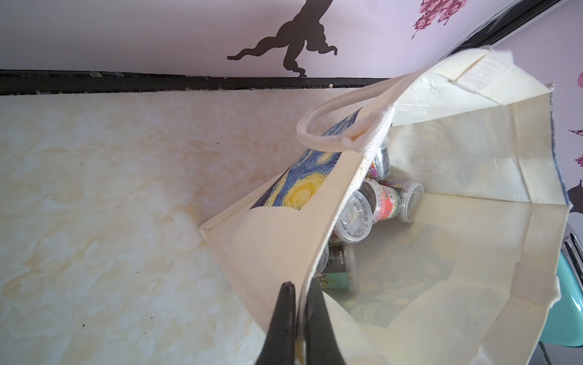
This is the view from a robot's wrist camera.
Question: The spot at (466, 129) — depth, in centimetres?
Answer: About 28.0 cm

Question: Please estimate how far the spot at (114, 339) lies from the spot at (466, 129). In centimetres, please.
Answer: About 50.3 cm

Question: Give me the direct distance from the spot at (345, 194) to the spot at (521, 239). In centimetres, please.
Answer: About 32.8 cm

Question: Now find how far the spot at (365, 30) is from the spot at (442, 11). In centimetres, please.
Answer: About 21.5 cm

Question: distance from camera to the spot at (485, 238), in centimetres?
Answer: About 29.7 cm

Question: What distance is the spot at (345, 194) from the camera at, in centimetres?
Answer: About 9.9 cm

